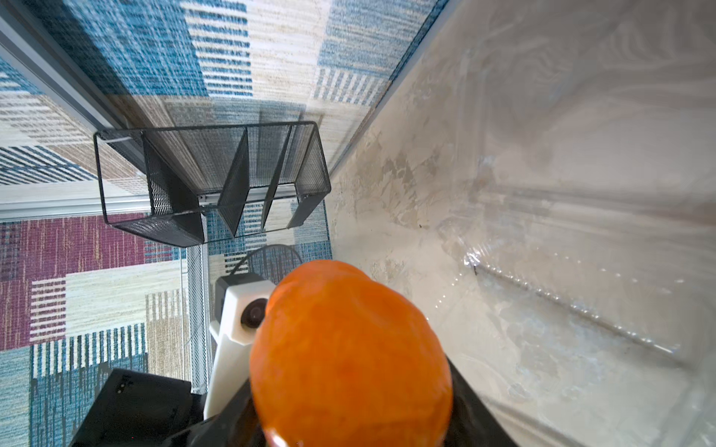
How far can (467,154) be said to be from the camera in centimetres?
24.4

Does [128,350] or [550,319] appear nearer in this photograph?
[550,319]

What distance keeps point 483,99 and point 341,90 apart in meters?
0.236

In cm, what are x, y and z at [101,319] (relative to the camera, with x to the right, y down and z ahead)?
(-63.0, 22.8, 62.4)

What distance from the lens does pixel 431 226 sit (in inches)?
11.99

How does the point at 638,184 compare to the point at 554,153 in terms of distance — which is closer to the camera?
the point at 638,184

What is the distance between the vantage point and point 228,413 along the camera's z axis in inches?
2.78

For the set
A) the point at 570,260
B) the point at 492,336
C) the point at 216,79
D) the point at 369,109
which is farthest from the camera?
the point at 369,109

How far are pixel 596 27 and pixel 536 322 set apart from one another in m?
0.186

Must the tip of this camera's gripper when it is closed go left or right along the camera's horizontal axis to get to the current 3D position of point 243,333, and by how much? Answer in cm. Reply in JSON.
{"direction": "left", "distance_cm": 7.3}

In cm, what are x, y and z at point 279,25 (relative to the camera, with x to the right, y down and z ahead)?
(-8.3, -20.3, 28.0)

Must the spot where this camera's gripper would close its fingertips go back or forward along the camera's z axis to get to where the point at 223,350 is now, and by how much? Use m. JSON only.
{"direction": "forward", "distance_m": 0.072}

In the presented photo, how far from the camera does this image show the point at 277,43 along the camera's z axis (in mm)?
301

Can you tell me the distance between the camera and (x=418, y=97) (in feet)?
1.001

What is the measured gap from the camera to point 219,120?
16.85 inches

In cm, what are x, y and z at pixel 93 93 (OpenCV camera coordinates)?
(-31.2, -14.3, 29.9)

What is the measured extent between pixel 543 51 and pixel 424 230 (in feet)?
0.635

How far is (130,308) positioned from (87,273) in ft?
0.427

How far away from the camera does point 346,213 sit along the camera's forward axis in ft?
1.976

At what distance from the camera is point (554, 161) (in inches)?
6.84

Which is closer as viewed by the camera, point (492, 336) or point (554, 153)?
point (554, 153)

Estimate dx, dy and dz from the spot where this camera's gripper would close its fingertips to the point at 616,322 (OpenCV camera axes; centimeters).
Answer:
(15.7, 0.6, 5.5)

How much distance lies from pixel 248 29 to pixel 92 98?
0.660 feet

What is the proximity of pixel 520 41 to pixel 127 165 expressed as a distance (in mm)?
639

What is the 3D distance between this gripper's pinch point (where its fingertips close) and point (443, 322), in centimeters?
24.1

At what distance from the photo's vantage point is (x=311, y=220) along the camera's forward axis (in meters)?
0.841

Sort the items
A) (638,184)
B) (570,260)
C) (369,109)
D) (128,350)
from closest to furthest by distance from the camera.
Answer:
(638,184) → (570,260) → (369,109) → (128,350)
